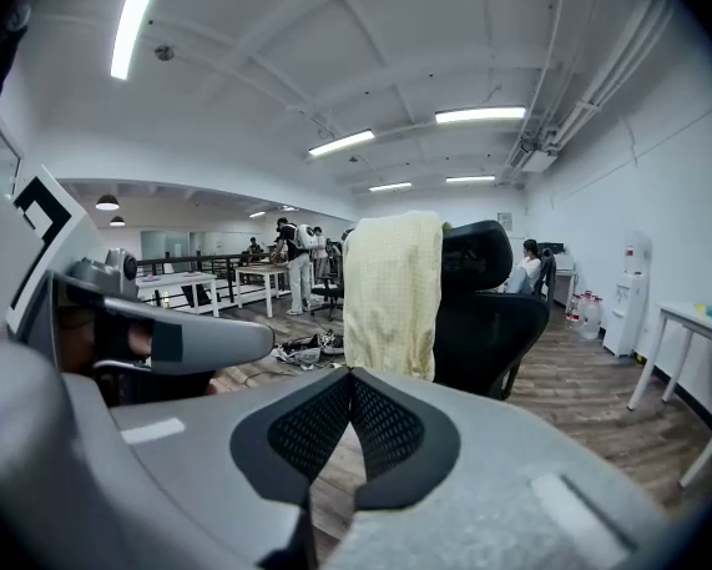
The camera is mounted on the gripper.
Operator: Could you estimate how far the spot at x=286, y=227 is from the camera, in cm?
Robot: ~268.5 cm
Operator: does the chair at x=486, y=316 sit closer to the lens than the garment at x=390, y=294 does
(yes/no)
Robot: no
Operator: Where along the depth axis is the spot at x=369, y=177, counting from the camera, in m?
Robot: ~5.111 m
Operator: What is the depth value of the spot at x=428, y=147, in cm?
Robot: ~353.8 cm
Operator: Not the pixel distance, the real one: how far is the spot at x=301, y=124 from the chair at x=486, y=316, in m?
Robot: ~4.196 m
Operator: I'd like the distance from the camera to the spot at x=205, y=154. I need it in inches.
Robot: ~85.3 in
